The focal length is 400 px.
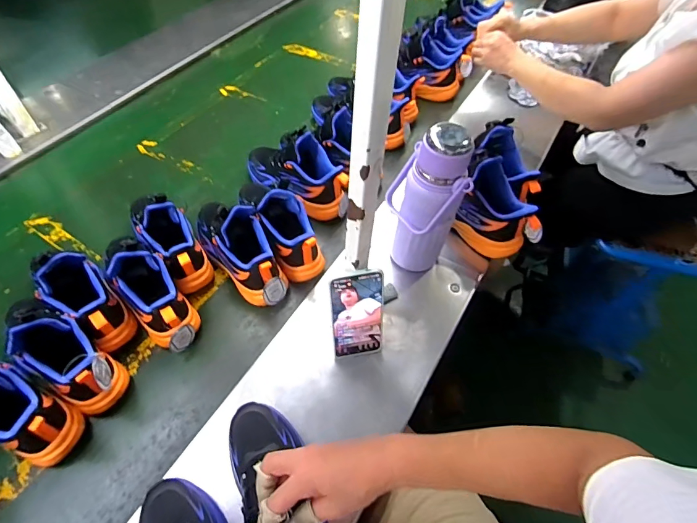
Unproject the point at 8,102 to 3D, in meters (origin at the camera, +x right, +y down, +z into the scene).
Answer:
(-0.783, -0.365, 0.863)

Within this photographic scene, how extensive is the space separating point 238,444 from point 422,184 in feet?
1.414

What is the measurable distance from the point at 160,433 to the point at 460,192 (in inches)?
21.80

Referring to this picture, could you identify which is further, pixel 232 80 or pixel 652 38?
pixel 232 80

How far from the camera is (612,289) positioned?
1287mm

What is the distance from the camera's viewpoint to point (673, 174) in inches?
35.22

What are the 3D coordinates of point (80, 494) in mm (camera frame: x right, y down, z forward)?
(-361, 313, 510)

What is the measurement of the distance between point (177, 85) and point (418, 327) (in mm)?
965

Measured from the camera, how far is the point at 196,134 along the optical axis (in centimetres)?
98.6

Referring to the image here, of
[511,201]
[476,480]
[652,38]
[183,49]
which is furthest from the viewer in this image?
[183,49]

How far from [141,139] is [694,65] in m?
1.122

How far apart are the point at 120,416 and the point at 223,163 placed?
1.891 ft

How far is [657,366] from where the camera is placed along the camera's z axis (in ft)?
4.466

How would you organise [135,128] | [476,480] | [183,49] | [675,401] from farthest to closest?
[675,401]
[183,49]
[135,128]
[476,480]

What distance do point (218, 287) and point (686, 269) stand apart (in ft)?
3.491

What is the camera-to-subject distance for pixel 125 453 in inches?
21.48

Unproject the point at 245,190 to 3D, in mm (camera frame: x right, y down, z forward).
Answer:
(-217, -149, 814)

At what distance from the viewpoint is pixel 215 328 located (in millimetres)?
679

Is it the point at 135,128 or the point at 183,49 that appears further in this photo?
the point at 183,49

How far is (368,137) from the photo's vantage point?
0.371 metres

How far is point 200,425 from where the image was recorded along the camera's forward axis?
0.567 meters

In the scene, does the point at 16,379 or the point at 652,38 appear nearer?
the point at 16,379

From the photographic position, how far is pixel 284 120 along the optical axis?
1.036 m
